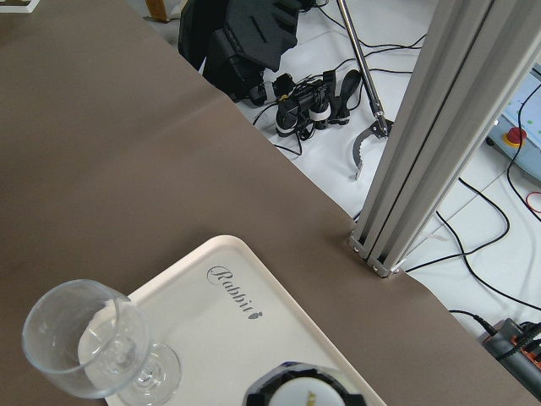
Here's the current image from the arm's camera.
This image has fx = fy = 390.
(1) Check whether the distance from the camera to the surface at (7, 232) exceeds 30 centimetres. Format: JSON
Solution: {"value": true}
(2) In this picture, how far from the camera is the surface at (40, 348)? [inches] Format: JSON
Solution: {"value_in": 10.2}
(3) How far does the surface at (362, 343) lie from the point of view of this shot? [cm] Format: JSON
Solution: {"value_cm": 44.1}
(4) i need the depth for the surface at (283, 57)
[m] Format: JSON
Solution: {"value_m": 0.880}
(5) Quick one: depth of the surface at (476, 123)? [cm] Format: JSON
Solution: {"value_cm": 26.5}
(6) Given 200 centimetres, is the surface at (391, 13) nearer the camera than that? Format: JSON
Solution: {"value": true}
